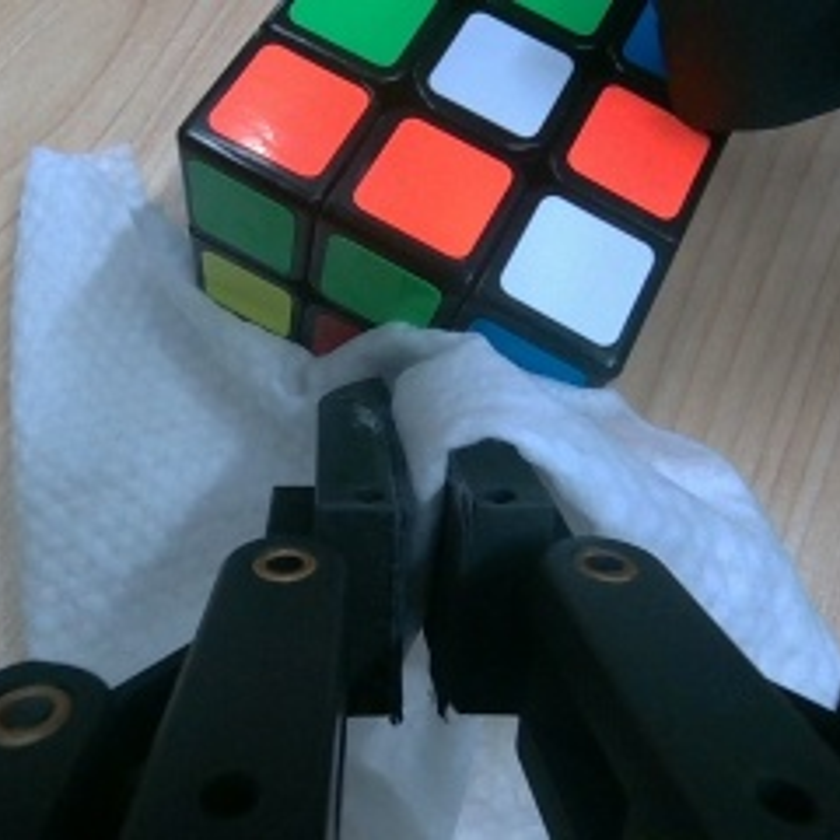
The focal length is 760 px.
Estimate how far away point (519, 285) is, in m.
0.082
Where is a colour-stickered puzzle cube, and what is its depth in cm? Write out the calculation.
Position in the image: (446, 166)
Edge pixels: (187, 192), (701, 192)
Span in pixels = 701 - 187 = 514 px
Physical span ~ 6.1 cm
Distance = focal length * physical span / span in pixels = 760 * 6.1 / 514 = 9.0 cm
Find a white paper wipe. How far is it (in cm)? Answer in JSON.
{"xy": [162, 393], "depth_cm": 12.4}
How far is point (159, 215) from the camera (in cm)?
13.9
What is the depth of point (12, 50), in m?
0.152
